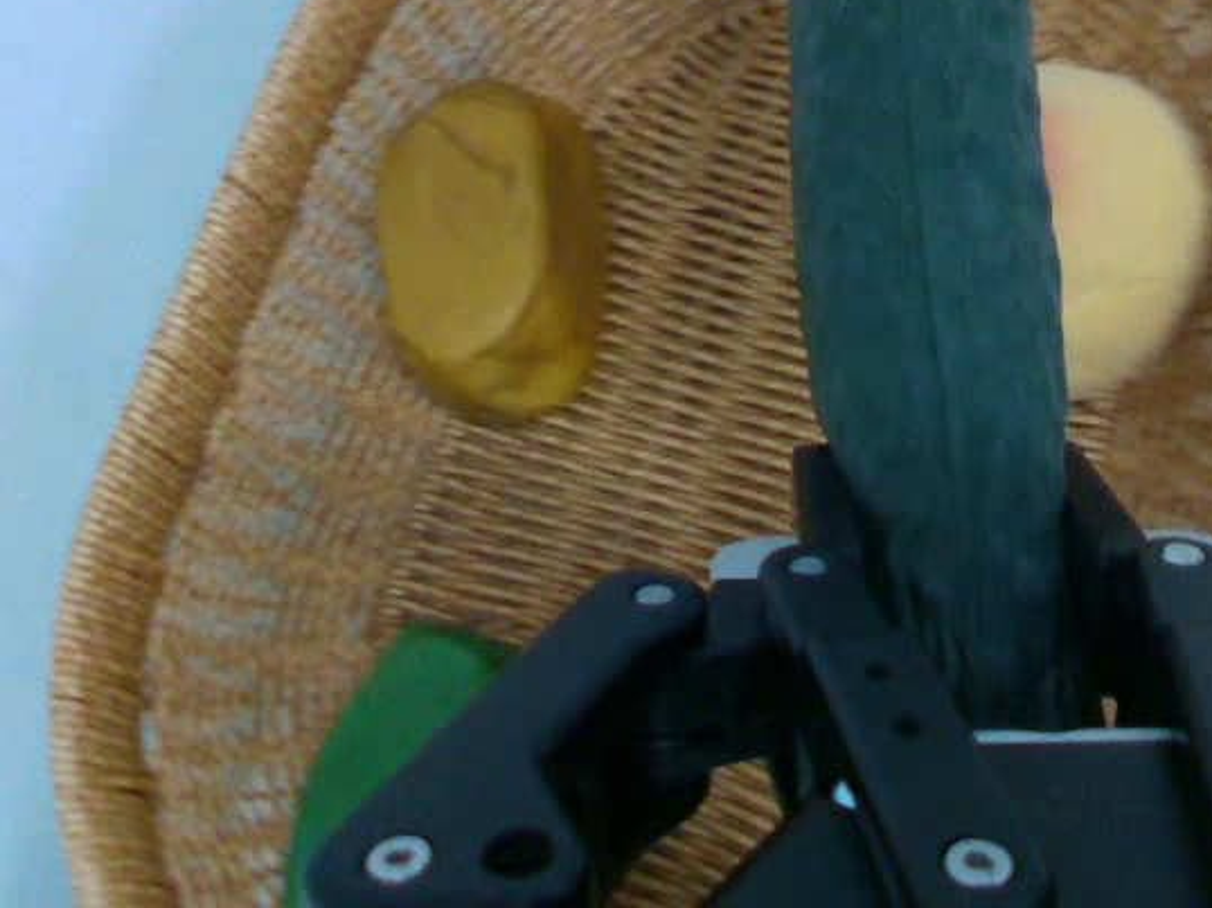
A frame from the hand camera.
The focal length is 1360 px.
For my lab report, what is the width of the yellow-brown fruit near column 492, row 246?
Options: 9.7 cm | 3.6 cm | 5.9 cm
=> 5.9 cm
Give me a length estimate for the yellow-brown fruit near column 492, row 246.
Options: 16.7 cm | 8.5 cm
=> 8.5 cm
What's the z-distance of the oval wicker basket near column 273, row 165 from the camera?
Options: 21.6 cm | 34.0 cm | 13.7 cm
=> 34.0 cm
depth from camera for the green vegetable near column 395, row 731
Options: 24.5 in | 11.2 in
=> 11.2 in
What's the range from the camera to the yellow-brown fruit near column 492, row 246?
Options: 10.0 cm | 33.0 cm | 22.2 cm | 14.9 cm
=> 33.0 cm
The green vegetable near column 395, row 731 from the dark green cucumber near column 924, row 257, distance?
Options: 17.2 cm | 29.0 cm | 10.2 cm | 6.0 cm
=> 17.2 cm
